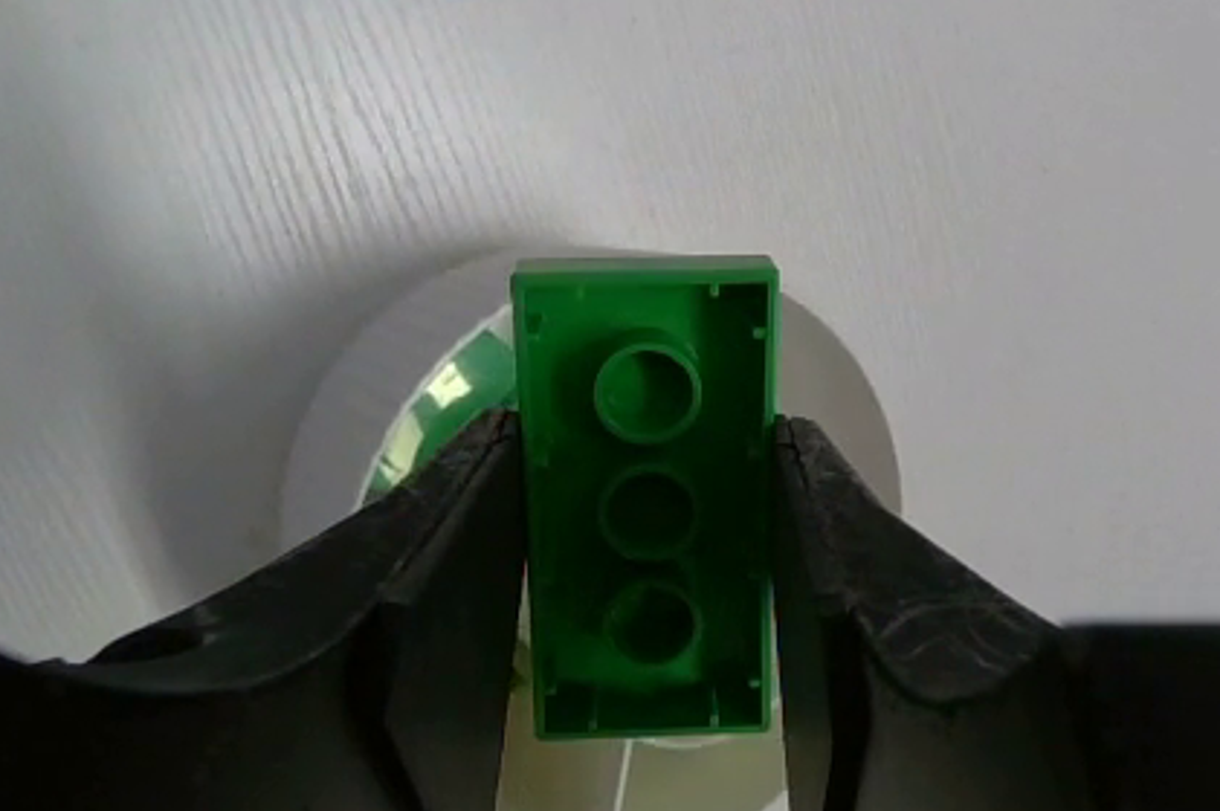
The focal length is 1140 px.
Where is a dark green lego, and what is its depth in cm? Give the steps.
Location: (644, 360)
Endpoints: (644, 259), (644, 734)
Span in pixels = 734 − 259 = 475 px
True span ≈ 6.3 cm
Distance from the camera = focal length × true span / span in pixels = 1140 × 6.3 / 475 = 15.1 cm
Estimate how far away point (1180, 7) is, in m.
0.47
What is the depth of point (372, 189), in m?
0.31
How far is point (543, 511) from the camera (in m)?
0.14
